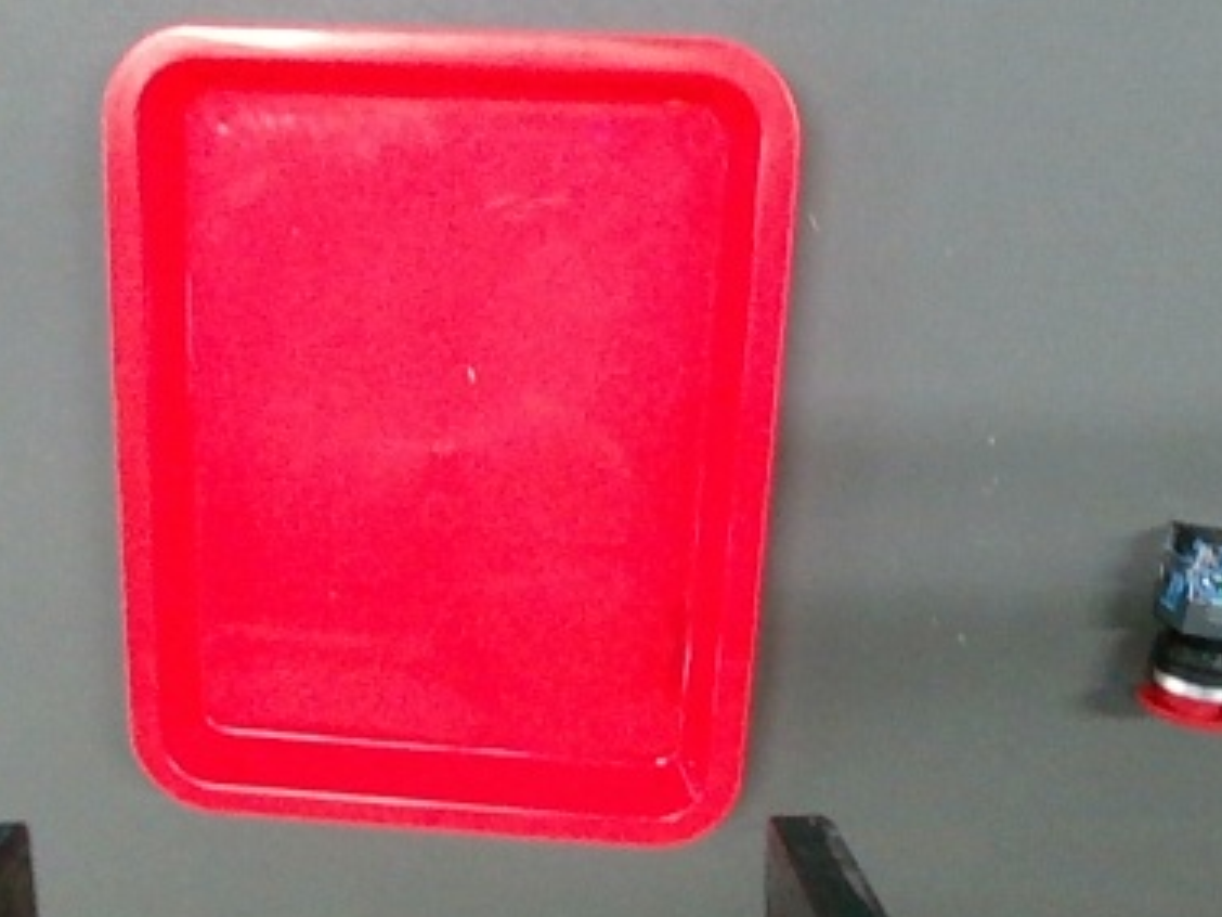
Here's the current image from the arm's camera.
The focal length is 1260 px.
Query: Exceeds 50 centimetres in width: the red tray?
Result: No
